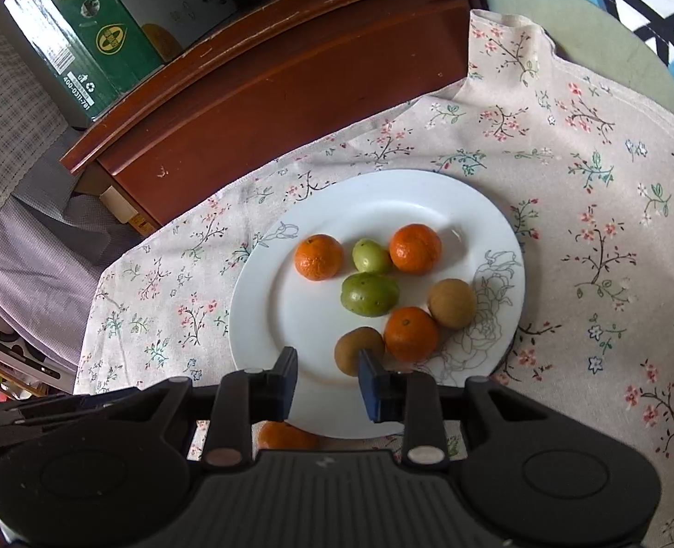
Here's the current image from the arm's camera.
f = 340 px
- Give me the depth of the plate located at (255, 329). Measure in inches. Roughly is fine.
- 9 inches
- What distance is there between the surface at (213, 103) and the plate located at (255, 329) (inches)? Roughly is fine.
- 9 inches
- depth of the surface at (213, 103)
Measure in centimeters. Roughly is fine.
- 29 centimeters
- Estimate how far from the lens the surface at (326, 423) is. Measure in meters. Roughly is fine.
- 0.18 meters
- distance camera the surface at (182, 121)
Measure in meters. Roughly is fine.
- 0.30 meters
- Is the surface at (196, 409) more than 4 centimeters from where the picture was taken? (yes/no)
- yes
